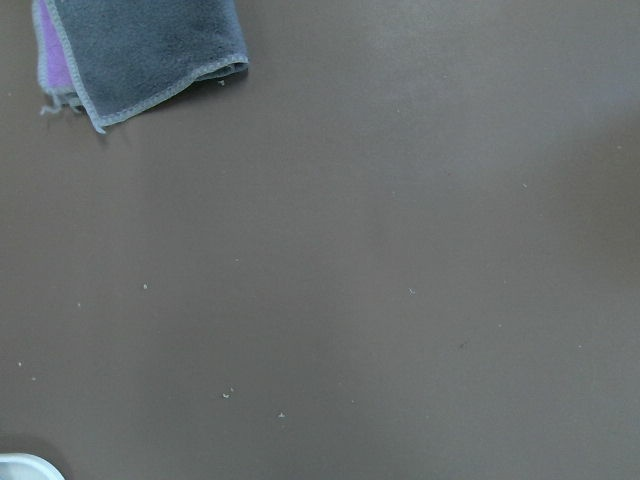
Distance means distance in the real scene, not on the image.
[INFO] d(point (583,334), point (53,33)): 373mm.
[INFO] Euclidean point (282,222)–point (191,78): 102mm.
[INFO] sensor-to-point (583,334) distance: 271mm.
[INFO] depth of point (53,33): 290mm.
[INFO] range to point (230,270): 287mm.
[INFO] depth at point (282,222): 286mm.
